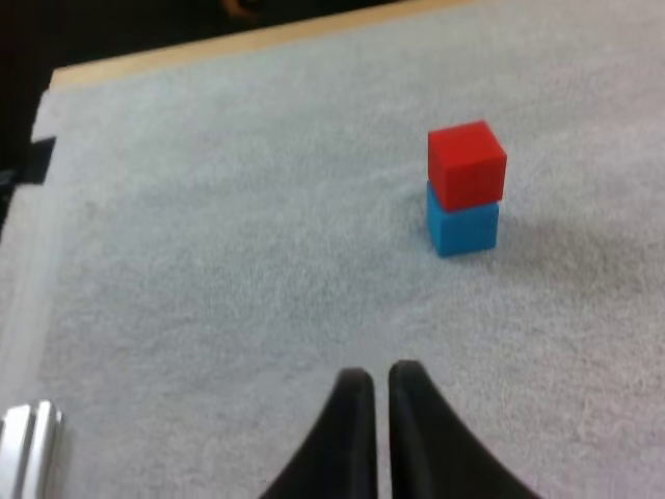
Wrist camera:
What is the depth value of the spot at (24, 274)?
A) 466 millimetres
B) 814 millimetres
A
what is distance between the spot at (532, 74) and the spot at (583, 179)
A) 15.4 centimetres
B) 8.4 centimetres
A
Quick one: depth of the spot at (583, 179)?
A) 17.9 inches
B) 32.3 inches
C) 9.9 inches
A
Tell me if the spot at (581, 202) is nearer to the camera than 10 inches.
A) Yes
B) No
B
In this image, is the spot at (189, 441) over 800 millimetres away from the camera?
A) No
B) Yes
A
